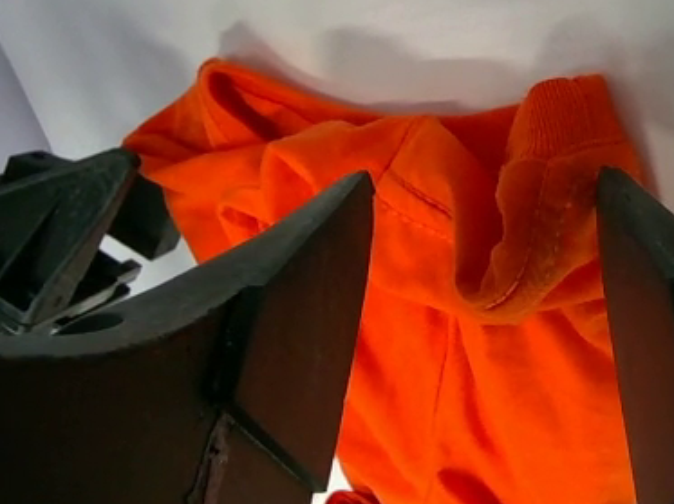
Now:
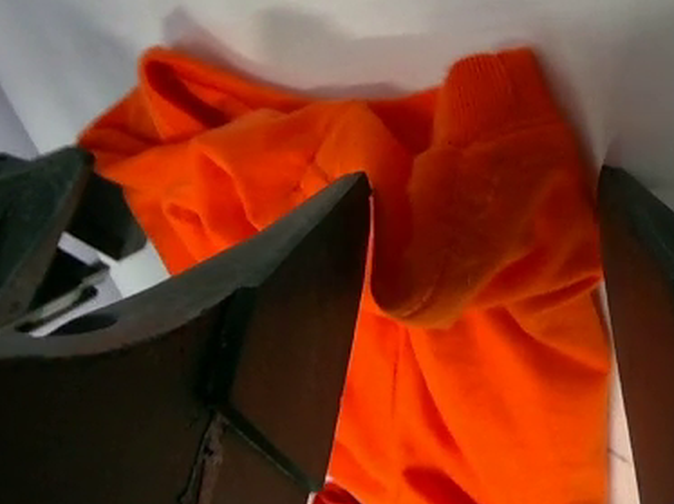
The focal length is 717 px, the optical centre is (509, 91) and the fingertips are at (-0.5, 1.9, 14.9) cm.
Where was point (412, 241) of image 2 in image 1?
[500, 241]
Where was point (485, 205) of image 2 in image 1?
[565, 211]
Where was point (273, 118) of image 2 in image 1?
[347, 128]
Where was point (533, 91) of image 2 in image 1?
[605, 112]
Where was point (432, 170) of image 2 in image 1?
[518, 178]
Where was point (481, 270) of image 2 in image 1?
[557, 270]
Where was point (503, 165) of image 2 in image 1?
[580, 176]
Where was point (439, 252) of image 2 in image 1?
[524, 251]
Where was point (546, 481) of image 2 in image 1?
[584, 482]
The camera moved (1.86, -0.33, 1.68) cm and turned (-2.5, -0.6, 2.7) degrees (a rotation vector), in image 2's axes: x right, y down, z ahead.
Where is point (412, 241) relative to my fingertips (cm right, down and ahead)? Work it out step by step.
In image 1: (500, 241)
Lens distortion: small
Corrected for the turn = (500, 241) rotated by (2.5, 0.6, -2.7) degrees = (514, 209)
Shift in x = 514 - 412 = 102 px
Pixels from centre = 514 - 509 = 5 px
Depth = (focal length * move right - pixels from centre * move ahead) / shift = (717 * 1.86 - 5 * 1.68) / 102 = (1333.62 - 8.4) / 102 = 1325.22 / 102 = 13.0 cm
Right of the camera = (x - centre x) * depth / focal length = (412 - 509) * 13.0 / 717 = -1.8 cm
Down from the camera = (y - centre y) * depth / focal length = (241 - 91) * 13.0 / 717 = 2.7 cm
From the fingertips = (right, down, depth) - fingertips = (-1.8, 2.7, 13.0) - (-0.5, 1.9, 14.9) = (-1.3, 0.8, -1.9) cm
Between the fingers? maybe
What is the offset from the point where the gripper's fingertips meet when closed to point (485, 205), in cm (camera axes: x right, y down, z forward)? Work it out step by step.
In image 1: (565, 211)
Lens distortion: small
Corrected for the turn = (565, 211) rotated by (2.5, 0.6, -2.7) degrees = (577, 176)
Shift in x = 577 - 485 = 92 px
Pixels from centre = 577 - 509 = 68 px
Depth = (focal length * move right - pixels from centre * move ahead) / shift = (717 * 1.86 - 68 * 1.68) / 92 = (1333.62 - 114.24) / 92 = 1219.38 / 92 = 13.3 cm
Right of the camera = (x - centre x) * depth / focal length = (485 - 509) * 13.3 / 717 = -0.4 cm
Down from the camera = (y - centre y) * depth / focal length = (205 - 91) * 13.3 / 717 = 2.1 cm
From the fingertips = (right, down, depth) - fingertips = (-0.4, 2.1, 13.3) - (-0.5, 1.9, 14.9) = (0.1, 0.2, -1.6) cm
Between the fingers? maybe
